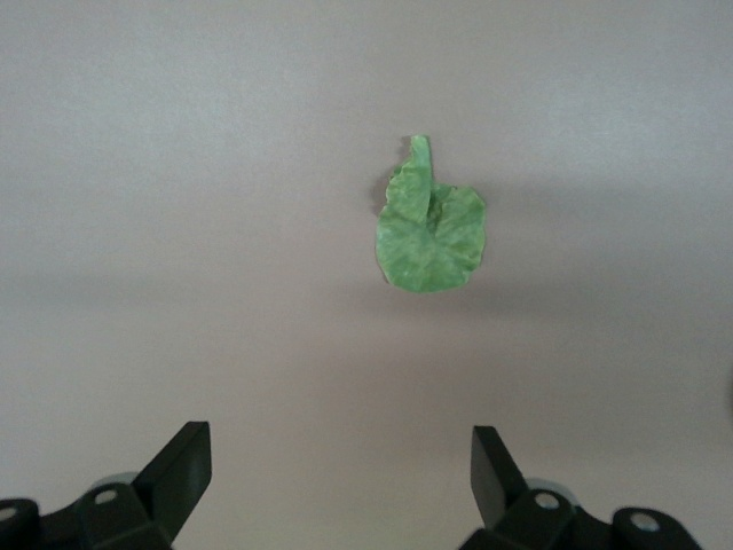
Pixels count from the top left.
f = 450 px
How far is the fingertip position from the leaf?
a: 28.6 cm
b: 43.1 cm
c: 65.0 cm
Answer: a
